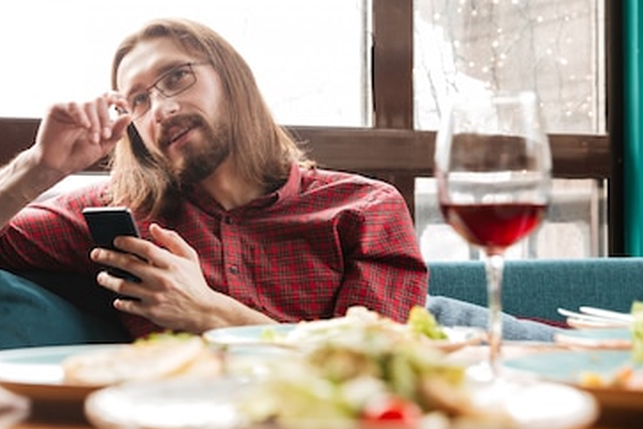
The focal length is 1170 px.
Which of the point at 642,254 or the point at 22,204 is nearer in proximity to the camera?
the point at 22,204

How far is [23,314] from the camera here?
2.12 m

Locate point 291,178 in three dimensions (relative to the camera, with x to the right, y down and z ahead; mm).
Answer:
(-63, -76, 2446)

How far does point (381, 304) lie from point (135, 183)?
56 centimetres

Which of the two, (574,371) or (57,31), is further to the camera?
(57,31)

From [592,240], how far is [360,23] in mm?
1134

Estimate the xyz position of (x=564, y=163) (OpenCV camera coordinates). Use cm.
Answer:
(79, -17, 389)

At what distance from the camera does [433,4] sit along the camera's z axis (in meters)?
3.70

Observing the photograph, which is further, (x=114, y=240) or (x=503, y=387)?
(x=114, y=240)

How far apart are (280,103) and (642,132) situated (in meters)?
1.28

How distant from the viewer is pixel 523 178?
93cm

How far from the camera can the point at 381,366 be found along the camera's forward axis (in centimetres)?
67

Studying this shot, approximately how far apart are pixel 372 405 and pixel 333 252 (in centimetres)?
172

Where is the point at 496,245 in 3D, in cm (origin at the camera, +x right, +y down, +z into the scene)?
(14, 3, 97)

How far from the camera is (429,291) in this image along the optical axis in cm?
294

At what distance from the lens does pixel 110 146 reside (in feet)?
7.31

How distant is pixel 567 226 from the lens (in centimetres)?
401

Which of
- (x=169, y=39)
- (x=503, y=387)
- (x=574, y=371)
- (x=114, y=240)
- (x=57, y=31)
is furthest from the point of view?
(x=57, y=31)

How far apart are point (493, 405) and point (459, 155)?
0.27m

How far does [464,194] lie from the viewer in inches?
37.4

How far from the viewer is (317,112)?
3513 millimetres

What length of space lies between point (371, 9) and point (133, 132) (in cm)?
131

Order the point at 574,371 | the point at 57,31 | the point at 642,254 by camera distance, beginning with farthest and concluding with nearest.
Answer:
the point at 642,254 > the point at 57,31 > the point at 574,371
